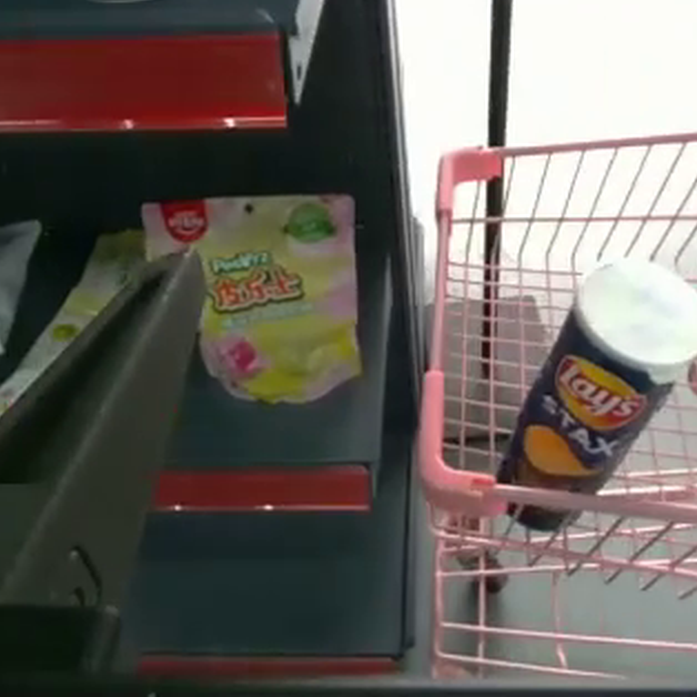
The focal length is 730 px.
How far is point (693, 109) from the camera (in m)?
1.928
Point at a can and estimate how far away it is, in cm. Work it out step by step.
Pixel: (631, 340)
Opposite edges: (547, 358), (655, 410)
Apparent size = sqrt((655 - 547)^2 + (410 - 358)^2) = 120 px
Actual size: about 6.2 cm
Distance = focal length * actual size / apparent size = 730 * 6.2 / 120 = 37.7 cm
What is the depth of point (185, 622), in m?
0.943
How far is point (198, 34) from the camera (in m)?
0.325
